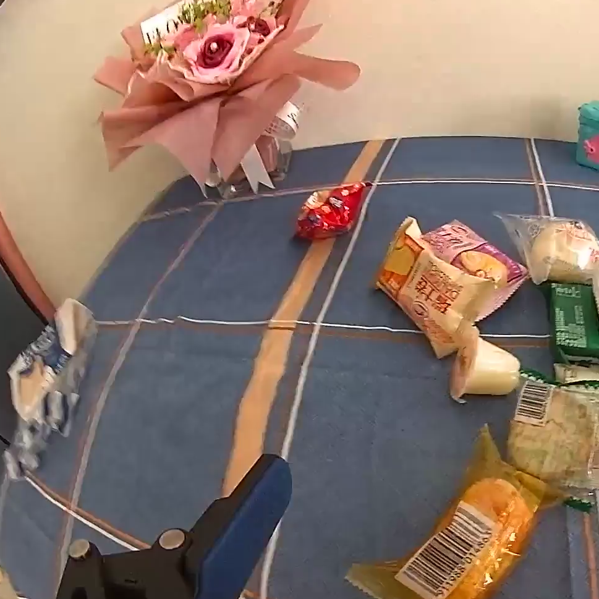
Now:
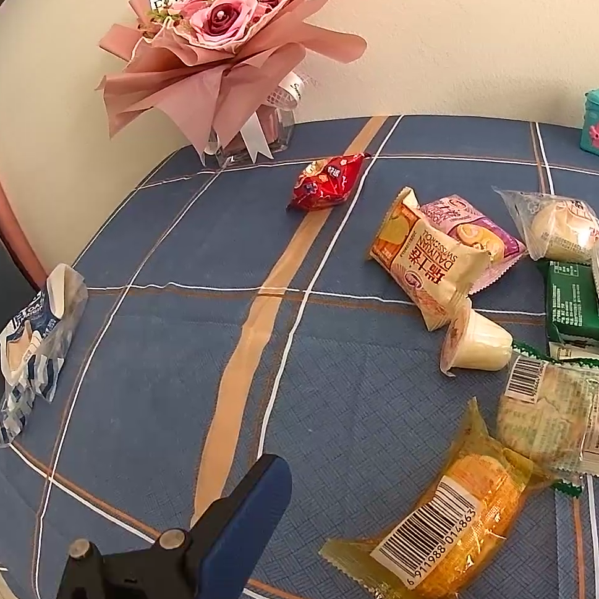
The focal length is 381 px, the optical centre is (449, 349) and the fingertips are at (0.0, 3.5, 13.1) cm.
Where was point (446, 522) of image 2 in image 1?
[464, 544]
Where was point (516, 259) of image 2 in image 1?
[519, 284]
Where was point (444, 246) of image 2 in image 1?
[449, 276]
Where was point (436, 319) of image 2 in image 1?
[445, 347]
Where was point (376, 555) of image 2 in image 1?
[400, 577]
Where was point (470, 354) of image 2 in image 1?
[480, 381]
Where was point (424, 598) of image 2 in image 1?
out of view
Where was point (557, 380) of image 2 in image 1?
[563, 403]
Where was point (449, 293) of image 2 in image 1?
[456, 321]
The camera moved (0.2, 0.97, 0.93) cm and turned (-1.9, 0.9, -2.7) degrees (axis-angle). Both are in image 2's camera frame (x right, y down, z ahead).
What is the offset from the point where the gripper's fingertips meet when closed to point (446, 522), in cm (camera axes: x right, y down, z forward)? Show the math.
Same point in image 1: (464, 544)
Lens distortion: too large to triangulate
Depth by eye ≈ 14.8 cm
Right of the camera ≈ -0.1 cm
Down from the camera ≈ 7.2 cm
From the fingertips = (right, down, depth) - fingertips = (-0.1, 7.2, 14.8) - (0.0, 3.5, 13.1) = (-0.1, 3.7, 1.7) cm
Between the fingers? no
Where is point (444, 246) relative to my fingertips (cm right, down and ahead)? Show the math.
Same point in image 1: (449, 276)
Lens distortion: too large to triangulate
Depth by eye ≈ 24.0 cm
Right of the camera ≈ -0.3 cm
Down from the camera ≈ -6.7 cm
From the fingertips = (right, down, depth) - fingertips = (-0.3, -6.7, 24.0) - (0.0, 3.5, 13.1) = (-0.3, -10.2, 10.9) cm
Between the fingers? no
